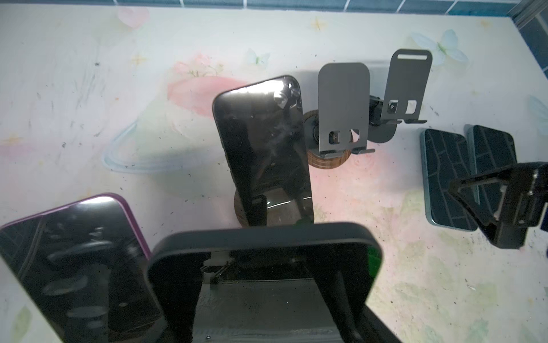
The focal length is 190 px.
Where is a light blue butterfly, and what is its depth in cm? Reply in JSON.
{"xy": [444, 48], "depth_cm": 38.4}
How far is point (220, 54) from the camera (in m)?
0.33
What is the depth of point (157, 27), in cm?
33.8
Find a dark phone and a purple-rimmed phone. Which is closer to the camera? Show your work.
Dark phone: pixel (257, 112), depth: about 15.2 cm
Purple-rimmed phone: pixel (75, 251), depth: about 12.4 cm
Comparison: 12.4 < 15.2
Answer: purple-rimmed phone
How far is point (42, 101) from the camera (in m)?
0.28
